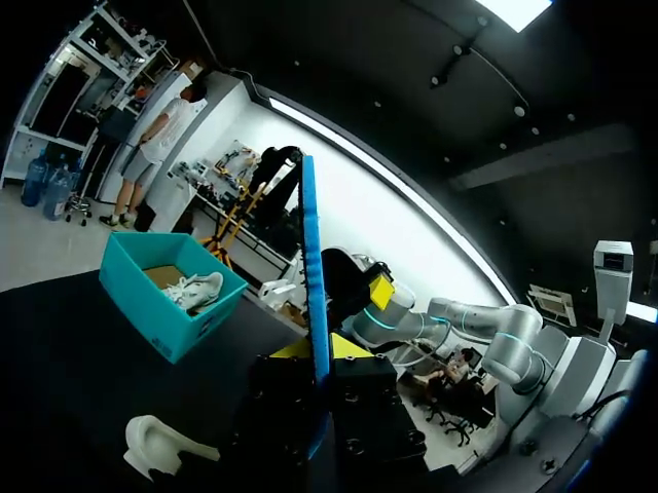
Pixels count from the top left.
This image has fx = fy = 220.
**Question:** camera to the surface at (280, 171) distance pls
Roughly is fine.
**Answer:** 2.9 m.

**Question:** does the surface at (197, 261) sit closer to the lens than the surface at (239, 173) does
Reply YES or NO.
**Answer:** YES.

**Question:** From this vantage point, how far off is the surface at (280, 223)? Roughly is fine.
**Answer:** The camera is 2.8 m from the surface at (280, 223).

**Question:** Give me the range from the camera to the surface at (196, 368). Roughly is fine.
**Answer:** Roughly 0.4 m.

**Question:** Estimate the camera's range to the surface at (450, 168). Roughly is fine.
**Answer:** Somewhere near 2.8 m.

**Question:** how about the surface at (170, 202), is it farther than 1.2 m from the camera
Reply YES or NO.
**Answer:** YES.

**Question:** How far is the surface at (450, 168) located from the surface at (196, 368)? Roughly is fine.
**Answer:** roughly 3.6 m

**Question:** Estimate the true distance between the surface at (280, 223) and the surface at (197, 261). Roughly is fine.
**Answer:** About 2.2 m, straight-line.

